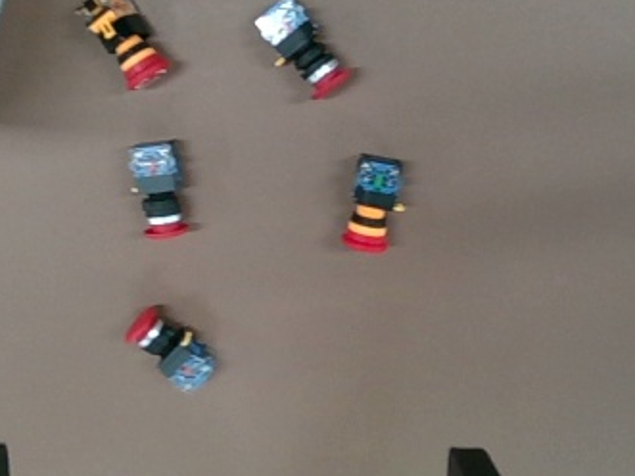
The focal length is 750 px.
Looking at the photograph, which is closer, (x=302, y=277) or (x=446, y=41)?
(x=446, y=41)

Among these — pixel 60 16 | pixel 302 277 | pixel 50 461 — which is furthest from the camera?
pixel 50 461

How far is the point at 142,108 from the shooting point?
60.1 centimetres

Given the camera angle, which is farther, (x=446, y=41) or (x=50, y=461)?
(x=50, y=461)

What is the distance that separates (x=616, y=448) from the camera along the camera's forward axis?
2.258 ft

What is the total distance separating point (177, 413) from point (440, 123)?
1.150 ft

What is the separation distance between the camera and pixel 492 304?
64.9cm

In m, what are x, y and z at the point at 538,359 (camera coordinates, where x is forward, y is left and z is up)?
(0.663, -0.191, -0.106)

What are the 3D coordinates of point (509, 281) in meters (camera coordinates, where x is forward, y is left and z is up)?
(0.642, -0.162, -0.036)

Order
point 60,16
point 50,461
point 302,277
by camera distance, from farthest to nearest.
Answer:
point 50,461
point 302,277
point 60,16

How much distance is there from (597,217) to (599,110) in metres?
0.089

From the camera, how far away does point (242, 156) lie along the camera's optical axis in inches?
24.12

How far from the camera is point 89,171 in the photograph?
2.026 feet

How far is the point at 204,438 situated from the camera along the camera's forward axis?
0.692 meters

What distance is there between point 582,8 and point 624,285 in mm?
232

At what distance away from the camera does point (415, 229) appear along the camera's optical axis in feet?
2.064

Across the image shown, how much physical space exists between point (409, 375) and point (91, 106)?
0.360 m

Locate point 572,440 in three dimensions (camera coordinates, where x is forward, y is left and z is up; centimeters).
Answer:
(68.6, -22.8, -18.1)

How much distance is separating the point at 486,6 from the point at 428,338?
281 millimetres

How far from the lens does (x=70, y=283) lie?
647 millimetres

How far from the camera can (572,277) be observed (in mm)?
641

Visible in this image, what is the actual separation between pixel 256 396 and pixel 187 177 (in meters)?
0.210

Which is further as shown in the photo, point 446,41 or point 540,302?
point 540,302
